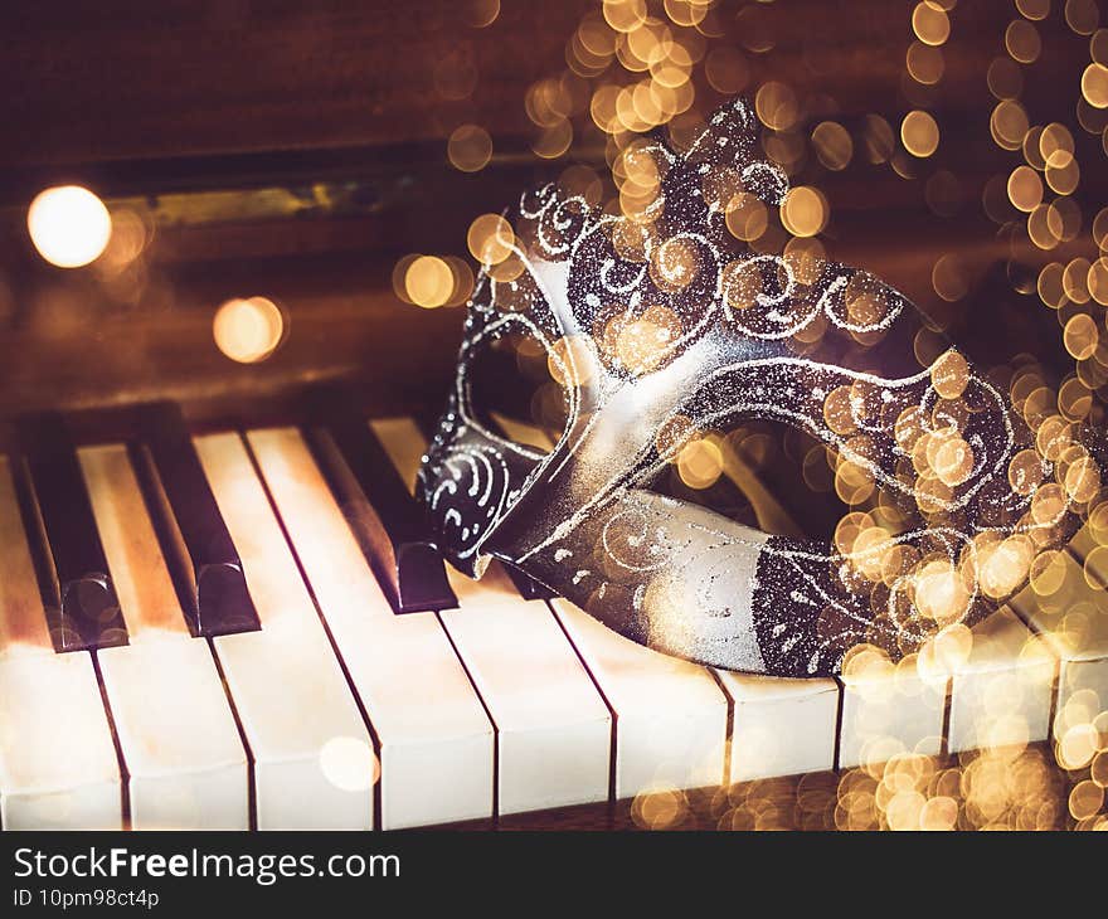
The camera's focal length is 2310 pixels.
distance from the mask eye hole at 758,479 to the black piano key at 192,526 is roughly 5.4 inches
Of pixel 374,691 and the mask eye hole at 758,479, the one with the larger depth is the mask eye hole at 758,479.
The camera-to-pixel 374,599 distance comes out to 19.6 inches.
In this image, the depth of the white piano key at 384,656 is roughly 18.8 inches.
